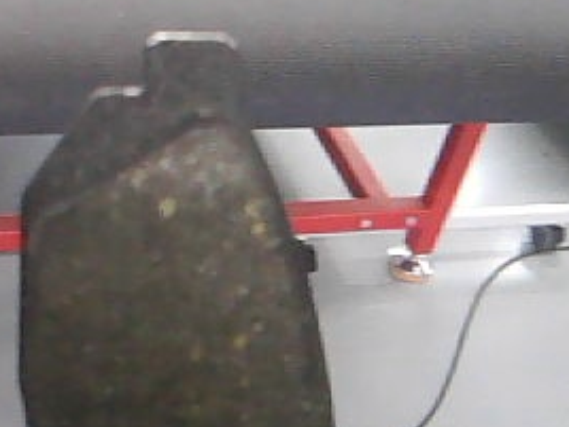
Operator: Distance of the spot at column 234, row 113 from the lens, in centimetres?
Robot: 11.8 centimetres
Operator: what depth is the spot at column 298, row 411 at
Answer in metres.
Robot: 0.115 metres
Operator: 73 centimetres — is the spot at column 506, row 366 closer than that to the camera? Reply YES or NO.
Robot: NO
